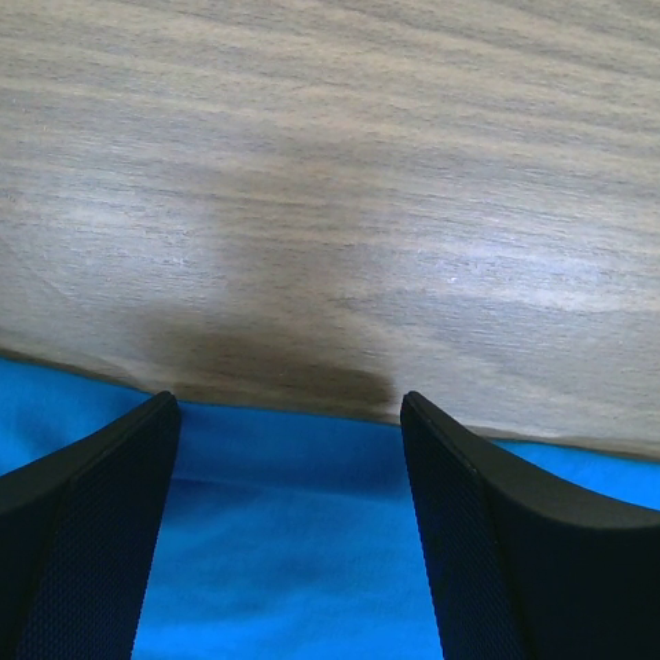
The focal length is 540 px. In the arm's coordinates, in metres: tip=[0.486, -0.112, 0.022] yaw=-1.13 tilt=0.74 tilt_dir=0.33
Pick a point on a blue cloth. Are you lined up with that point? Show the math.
Blue cloth: at (288, 556)
Spot straight below the gripper: (286, 389)
Offset right in the picture ≈ 0.000 m
Offset up in the picture ≈ -0.052 m
Picture right, in the arm's axes = (cos(yaw), sin(yaw)) = (cos(-1.13), sin(-1.13)) = (0.427, -0.904)
Picture up, in the arm's axes = (-sin(yaw), cos(yaw)) = (0.904, 0.427)
Move = offset right × picture right + offset up × picture up = 0.000 × (0.427, -0.904) + (-0.052) × (0.904, 0.427) = (-0.047, -0.022) m
New position = tip + move = (0.486, -0.112) + (-0.047, -0.022) = (0.439, -0.134) m
Length of the move = √((-0.047)² + (-0.022)²) = 0.052 m
Lined up (within 0.02 m)? 0.052 ≥ 0.02, so no
